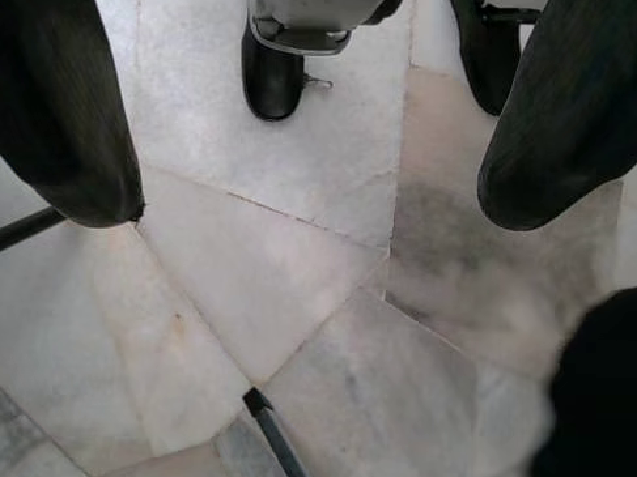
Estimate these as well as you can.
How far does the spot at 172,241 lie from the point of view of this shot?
roughly 59.5 cm

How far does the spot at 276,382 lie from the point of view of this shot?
roughly 62.5 cm

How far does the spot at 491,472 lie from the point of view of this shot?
roughly 68.4 cm

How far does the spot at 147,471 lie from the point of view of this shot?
roughly 61.3 cm

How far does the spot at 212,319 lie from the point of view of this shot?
roughly 60.9 cm

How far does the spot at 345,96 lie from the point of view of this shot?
roughly 60.4 cm

